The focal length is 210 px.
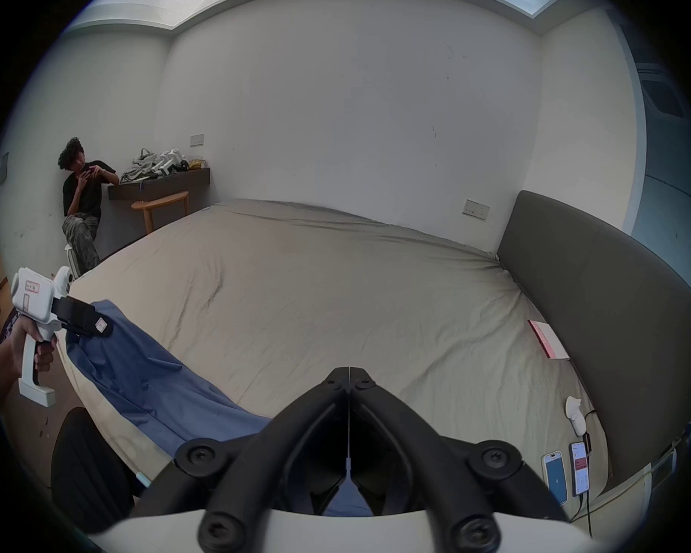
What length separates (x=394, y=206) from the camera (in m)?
1.298

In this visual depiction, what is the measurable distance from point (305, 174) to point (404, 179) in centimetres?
64.7

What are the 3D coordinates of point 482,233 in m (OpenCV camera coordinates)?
(0.925, -0.293, 1.233)

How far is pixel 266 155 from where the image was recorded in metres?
1.280

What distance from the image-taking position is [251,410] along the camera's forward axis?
31.0cm

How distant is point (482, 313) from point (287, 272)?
701 millimetres

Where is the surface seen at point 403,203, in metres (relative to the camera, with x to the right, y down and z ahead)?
(0.367, -0.469, 1.273)

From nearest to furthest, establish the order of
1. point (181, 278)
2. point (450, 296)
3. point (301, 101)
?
point (181, 278) < point (450, 296) < point (301, 101)

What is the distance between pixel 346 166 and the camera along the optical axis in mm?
1232

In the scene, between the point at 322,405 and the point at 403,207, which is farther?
the point at 403,207

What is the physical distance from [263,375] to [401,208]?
1.229m

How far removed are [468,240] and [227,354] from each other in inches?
57.61

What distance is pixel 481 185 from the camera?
1.092 metres

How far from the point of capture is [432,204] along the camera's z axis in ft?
4.056

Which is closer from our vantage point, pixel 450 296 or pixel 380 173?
pixel 450 296

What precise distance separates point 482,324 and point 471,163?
3.338ft

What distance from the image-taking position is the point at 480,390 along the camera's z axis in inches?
15.47

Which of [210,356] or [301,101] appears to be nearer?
[210,356]

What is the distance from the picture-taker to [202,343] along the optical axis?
0.402 metres

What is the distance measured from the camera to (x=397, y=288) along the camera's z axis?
71.9 centimetres

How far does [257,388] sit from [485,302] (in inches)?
32.24

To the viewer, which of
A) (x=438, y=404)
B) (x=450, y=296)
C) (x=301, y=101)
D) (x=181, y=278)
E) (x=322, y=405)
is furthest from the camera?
(x=301, y=101)

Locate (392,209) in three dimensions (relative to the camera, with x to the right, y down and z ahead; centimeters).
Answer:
(30.2, -43.4, 131.0)
